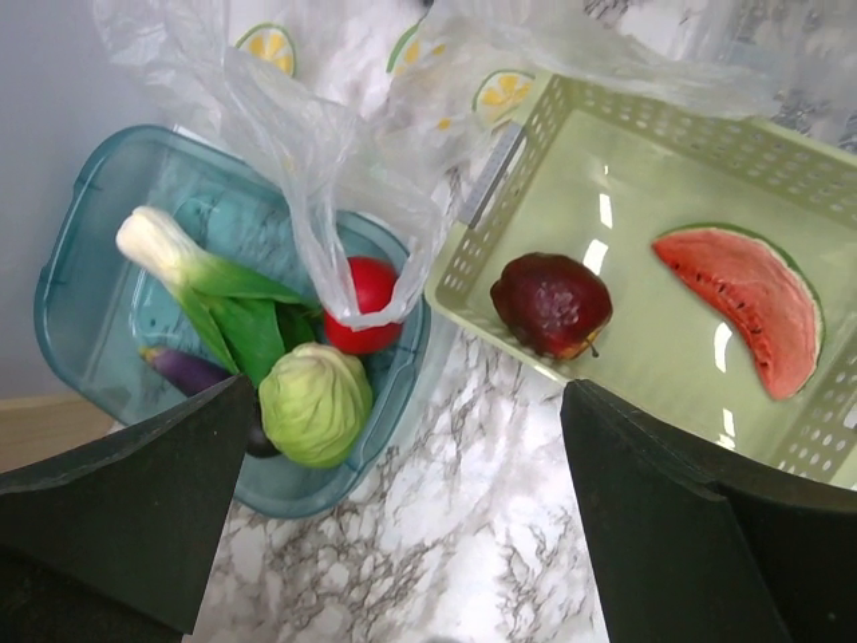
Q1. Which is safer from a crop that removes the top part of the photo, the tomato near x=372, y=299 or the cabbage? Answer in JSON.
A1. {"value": "the cabbage"}

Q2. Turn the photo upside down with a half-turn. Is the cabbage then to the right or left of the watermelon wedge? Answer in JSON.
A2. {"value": "right"}

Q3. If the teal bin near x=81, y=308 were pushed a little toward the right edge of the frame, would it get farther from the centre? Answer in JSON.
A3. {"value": "no"}

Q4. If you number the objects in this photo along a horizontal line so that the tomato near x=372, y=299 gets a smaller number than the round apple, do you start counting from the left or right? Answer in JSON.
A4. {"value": "left"}

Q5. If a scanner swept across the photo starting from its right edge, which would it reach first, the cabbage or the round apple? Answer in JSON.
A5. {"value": "the round apple"}

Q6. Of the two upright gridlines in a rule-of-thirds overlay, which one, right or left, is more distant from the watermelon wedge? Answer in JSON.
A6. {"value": "left"}

